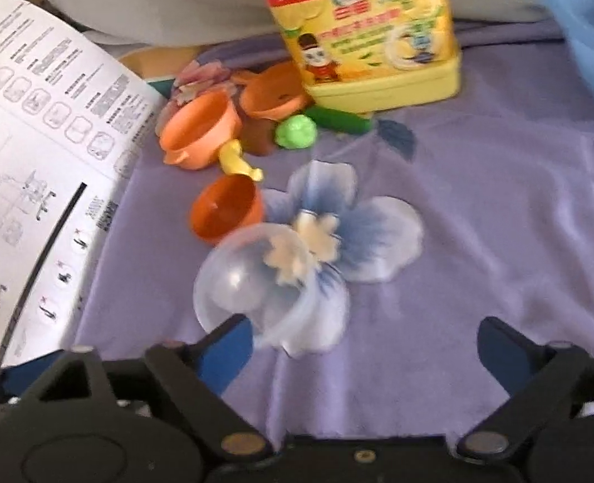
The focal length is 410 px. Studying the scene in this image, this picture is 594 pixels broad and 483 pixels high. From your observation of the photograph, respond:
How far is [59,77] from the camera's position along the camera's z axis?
50.8cm

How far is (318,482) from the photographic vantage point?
0.165 feet

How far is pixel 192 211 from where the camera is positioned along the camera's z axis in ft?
1.139

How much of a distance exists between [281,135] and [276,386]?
0.746 ft

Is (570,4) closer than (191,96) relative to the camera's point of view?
Yes

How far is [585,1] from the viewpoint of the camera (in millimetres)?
286

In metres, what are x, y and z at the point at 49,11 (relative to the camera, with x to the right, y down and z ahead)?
(-0.443, -0.375, 0.535)

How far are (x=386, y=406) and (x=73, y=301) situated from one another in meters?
0.382

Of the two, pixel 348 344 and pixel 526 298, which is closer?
pixel 526 298

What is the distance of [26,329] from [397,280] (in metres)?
0.409

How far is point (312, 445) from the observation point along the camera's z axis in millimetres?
58

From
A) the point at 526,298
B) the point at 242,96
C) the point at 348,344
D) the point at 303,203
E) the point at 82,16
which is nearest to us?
the point at 526,298

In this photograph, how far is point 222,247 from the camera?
30.7 centimetres

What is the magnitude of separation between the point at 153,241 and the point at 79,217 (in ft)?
0.505

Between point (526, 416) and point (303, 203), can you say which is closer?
point (526, 416)

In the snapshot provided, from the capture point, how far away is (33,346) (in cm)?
39.3

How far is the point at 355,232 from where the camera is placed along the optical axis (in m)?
0.311

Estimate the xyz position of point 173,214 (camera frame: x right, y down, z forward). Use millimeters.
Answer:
(-128, -26, 412)

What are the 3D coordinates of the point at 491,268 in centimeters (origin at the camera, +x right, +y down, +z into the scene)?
(12.6, 1.9, 24.8)

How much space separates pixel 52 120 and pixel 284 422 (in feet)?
1.625

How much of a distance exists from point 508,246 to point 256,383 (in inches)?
7.71

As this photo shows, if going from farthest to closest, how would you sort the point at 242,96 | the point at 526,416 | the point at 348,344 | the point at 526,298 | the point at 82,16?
1. the point at 82,16
2. the point at 242,96
3. the point at 348,344
4. the point at 526,298
5. the point at 526,416

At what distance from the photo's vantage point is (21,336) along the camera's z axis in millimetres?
389
